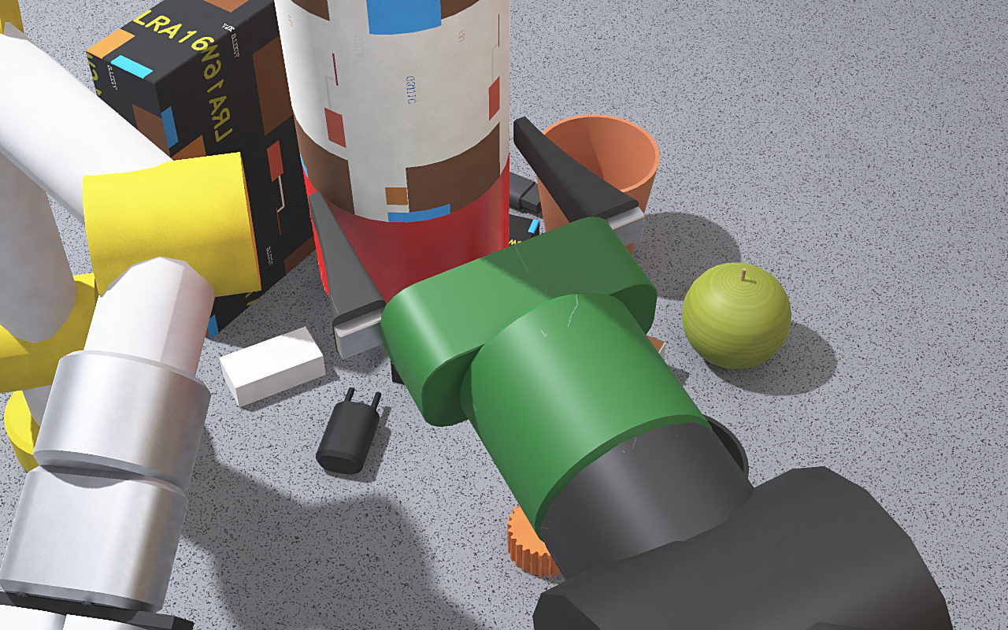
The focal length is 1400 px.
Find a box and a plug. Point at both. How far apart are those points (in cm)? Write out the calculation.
Box: at (272, 366), depth ≈ 95.4 cm
Plug: at (349, 435), depth ≈ 91.0 cm
Difference across the image ≈ 7.2 cm
Depth difference = 95.4 − 91.0 = 4.4 cm
Distance = √(difference across the image² + depth difference²) = √(7.2² + 4.4²) = 8.4 cm
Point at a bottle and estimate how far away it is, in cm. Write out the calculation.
Pixel: (404, 127)
Opposite edges: (300, 152), (509, 152)
Span in pixels = 509 − 300 = 209 px
Actual span ≈ 8.4 cm
Depth = focal length × actual span / span in pixels = 1400 × 8.4 / 209 = 56.3 cm
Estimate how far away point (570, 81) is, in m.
1.215
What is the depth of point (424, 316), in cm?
50.7
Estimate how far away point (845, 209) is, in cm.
109.9
